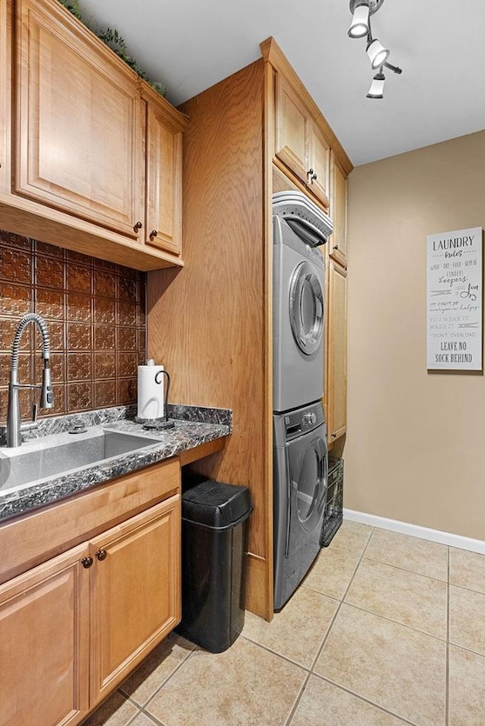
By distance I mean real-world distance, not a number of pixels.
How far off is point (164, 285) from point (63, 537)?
4.45ft

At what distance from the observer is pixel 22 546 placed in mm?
954

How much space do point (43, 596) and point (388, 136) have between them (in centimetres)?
296

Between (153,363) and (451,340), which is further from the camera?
(451,340)

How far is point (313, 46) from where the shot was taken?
1643 mm

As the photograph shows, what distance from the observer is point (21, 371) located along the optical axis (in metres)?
1.54

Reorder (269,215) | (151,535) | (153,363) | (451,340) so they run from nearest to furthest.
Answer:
(151,535) → (269,215) → (153,363) → (451,340)

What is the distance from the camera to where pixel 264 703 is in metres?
1.38

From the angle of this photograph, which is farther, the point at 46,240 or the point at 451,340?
the point at 451,340

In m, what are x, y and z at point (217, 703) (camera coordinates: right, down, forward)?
(-0.09, 1.23, 1.37)

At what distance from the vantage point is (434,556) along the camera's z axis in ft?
7.88

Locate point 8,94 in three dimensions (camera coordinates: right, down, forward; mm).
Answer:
(-771, -886, 1159)

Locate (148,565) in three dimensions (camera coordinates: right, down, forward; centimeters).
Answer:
(-34, 74, 136)

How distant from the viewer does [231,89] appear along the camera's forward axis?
1.76 m

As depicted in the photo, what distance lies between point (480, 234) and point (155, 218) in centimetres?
205

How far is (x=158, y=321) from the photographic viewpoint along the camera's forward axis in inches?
81.6

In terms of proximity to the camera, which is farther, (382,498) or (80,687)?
(382,498)

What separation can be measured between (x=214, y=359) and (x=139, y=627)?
1.11m

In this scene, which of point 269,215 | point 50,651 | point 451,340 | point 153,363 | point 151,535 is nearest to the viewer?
point 50,651

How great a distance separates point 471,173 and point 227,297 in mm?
1920

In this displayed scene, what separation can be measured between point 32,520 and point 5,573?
127 mm

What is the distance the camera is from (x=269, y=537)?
1750mm

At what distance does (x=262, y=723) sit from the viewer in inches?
51.4
